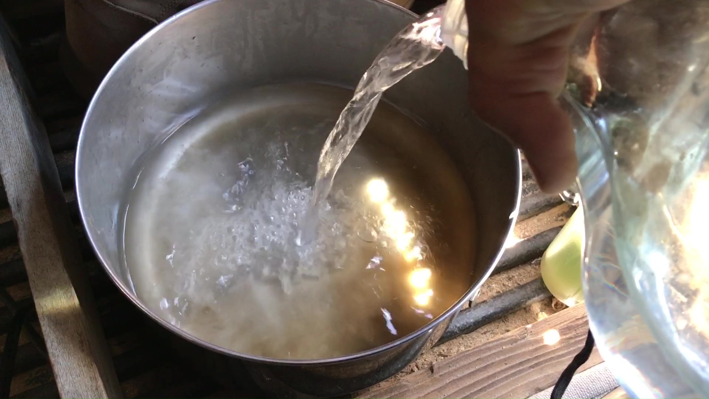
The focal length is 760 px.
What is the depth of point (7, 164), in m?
0.40
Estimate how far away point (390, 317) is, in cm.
44.6
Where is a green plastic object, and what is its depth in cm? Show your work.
Position in the image: (566, 261)
Edge pixels: (561, 300), (576, 208)
Span in pixels = √((576 - 561)² + (300 - 208)²) = 93 px
Real span ≈ 5.5 cm
Depth = focal length · real span / span in pixels = 760 · 5.5 / 93 = 44.9 cm
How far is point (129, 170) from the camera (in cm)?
50.1
